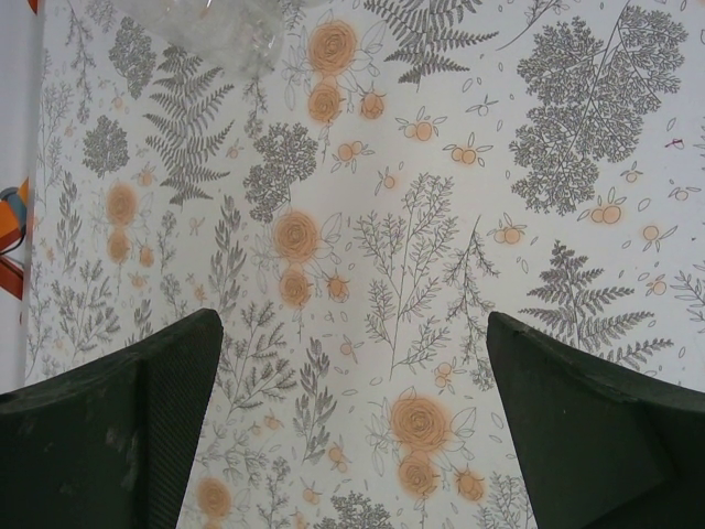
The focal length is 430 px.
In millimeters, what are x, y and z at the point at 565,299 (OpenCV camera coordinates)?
(142, 22, 281)

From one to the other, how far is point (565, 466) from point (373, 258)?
24.2 centimetres

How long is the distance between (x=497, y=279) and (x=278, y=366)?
0.192 metres

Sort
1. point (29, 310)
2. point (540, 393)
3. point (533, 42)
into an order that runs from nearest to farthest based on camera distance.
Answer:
point (540, 393) < point (533, 42) < point (29, 310)

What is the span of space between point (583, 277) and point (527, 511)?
16.9cm

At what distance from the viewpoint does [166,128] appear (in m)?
0.390

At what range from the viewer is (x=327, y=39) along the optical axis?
32.8 centimetres

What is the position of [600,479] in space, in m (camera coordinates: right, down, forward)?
(0.046, 0.039, 0.079)

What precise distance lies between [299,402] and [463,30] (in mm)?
308

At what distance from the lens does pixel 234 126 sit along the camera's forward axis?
1.195 ft

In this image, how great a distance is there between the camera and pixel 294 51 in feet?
1.110

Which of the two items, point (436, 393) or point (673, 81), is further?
point (436, 393)

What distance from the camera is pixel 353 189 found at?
0.329 meters

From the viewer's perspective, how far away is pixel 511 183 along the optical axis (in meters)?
0.287

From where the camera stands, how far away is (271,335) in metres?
0.366

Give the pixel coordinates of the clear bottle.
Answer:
[209,23]

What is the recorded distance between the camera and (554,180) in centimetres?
27.8

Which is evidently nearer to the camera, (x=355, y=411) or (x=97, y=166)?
(x=355, y=411)
